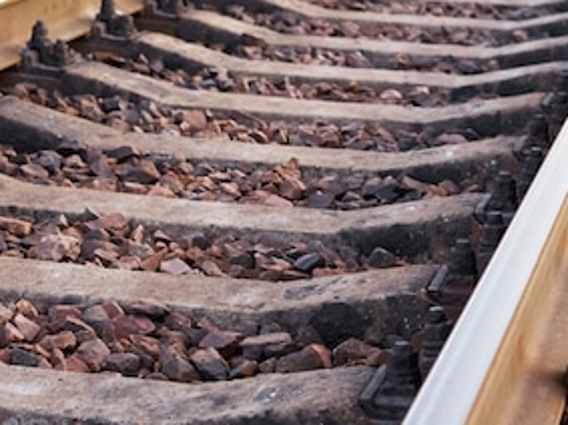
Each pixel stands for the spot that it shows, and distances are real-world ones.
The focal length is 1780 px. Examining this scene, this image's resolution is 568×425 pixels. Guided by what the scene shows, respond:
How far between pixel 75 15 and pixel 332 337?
2.60 meters

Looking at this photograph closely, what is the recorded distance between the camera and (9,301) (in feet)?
11.6

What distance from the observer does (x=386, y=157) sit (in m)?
4.61

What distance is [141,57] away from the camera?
5544 mm

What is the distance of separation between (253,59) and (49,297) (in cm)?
245

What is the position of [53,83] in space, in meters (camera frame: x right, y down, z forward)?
(-0.66, -0.37, 5.09)

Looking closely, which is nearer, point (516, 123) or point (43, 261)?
point (43, 261)

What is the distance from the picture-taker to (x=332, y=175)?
4.48m

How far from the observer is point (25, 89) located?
198 inches

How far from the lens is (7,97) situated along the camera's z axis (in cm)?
477

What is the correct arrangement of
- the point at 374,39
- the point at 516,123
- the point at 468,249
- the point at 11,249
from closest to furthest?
the point at 468,249, the point at 11,249, the point at 516,123, the point at 374,39

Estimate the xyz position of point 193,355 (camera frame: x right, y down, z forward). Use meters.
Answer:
(-0.17, 0.26, 3.26)

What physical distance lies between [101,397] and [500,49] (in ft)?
11.1

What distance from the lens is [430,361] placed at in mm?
2815

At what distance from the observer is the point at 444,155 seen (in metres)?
4.52

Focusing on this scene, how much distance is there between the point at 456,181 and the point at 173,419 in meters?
1.64

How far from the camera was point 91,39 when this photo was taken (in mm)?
5565

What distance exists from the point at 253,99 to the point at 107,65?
1.63 feet

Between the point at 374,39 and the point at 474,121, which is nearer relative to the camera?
the point at 474,121

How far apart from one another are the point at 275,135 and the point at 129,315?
155 centimetres

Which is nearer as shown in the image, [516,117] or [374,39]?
[516,117]

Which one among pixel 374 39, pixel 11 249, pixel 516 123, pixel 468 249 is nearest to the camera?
pixel 468 249

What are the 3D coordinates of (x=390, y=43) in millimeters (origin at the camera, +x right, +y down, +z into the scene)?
(372, -593, 6225)
